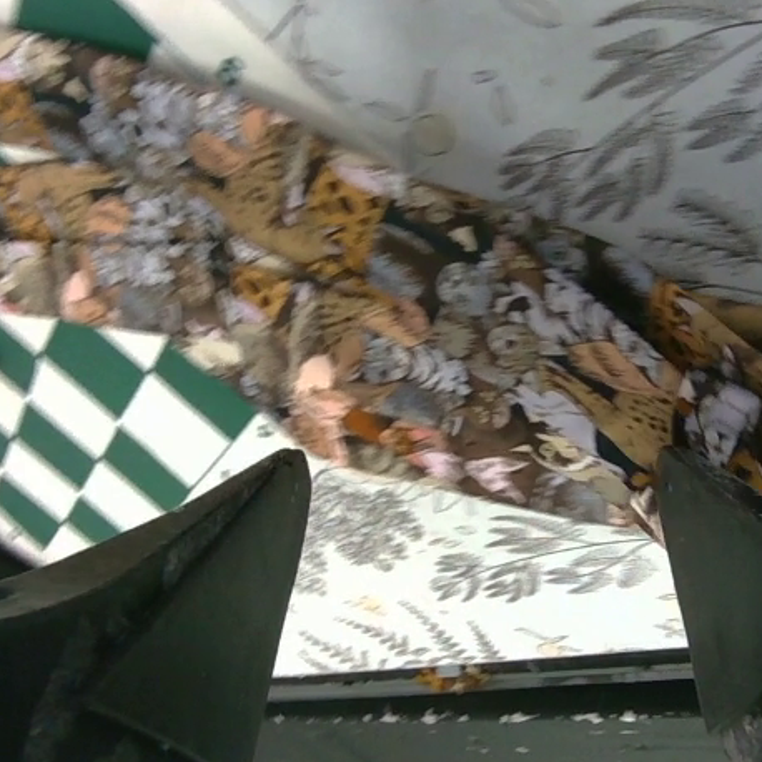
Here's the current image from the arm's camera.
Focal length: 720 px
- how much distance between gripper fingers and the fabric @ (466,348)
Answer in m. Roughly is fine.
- approx. 0.03 m
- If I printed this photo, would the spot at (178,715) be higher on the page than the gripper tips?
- no
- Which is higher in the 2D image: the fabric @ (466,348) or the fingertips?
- the fabric @ (466,348)
